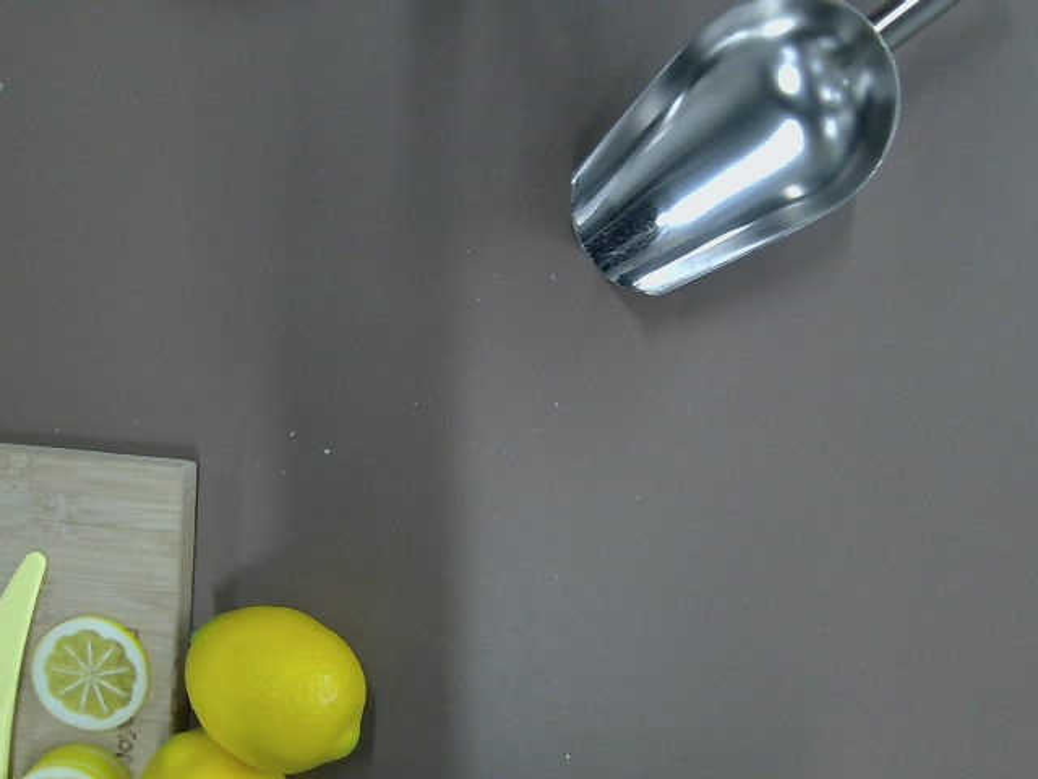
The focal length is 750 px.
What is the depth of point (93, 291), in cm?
38.5
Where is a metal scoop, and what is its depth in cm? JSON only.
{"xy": [738, 142], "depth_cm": 34.4}
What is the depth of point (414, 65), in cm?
37.4
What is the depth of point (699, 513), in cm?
38.5
